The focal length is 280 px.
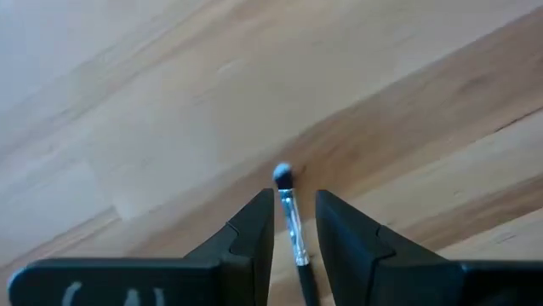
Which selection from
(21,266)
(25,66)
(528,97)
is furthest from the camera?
(21,266)

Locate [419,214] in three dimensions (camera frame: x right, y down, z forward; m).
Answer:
(0.076, 0.031, 0.140)

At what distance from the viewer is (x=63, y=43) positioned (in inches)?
5.81

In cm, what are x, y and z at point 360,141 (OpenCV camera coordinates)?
(4.4, -0.6, 13.7)

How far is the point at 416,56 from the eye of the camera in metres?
0.13

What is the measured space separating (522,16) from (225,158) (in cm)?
15.2

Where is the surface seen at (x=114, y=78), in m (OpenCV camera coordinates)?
(-0.084, -0.040, 0.147)

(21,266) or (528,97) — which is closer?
(528,97)

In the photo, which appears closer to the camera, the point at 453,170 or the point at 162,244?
the point at 453,170

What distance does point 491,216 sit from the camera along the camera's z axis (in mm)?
136

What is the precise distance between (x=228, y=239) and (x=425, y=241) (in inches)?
4.76

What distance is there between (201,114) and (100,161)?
6.6 centimetres

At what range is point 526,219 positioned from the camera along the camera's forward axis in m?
0.13

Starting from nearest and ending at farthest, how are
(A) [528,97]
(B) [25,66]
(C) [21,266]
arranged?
(A) [528,97], (B) [25,66], (C) [21,266]

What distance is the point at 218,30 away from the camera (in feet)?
0.45

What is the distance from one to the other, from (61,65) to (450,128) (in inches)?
8.05

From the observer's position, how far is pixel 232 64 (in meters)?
0.14

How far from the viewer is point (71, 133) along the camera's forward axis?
15.5cm

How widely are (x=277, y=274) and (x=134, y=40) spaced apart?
0.15m

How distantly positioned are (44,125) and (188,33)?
9.9 centimetres

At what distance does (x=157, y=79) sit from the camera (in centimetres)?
14.5

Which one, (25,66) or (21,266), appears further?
(21,266)

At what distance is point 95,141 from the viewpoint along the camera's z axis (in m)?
0.15
